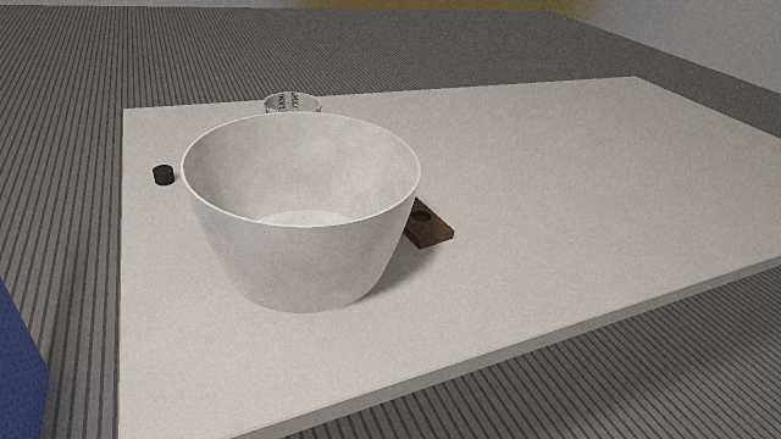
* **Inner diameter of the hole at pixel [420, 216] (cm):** 2.9
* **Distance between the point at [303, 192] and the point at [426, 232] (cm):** 18.3
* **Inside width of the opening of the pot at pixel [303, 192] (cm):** 24.9
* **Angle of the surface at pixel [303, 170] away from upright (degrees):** 13
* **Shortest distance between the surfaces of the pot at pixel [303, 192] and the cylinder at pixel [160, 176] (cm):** 14.8
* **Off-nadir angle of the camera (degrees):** 55
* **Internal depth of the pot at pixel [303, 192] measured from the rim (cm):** 13.6
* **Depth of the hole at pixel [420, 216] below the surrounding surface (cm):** 1.0
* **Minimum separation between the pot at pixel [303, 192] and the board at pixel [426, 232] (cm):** 3.3
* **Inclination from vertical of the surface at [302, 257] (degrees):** 9
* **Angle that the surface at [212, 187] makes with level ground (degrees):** 79
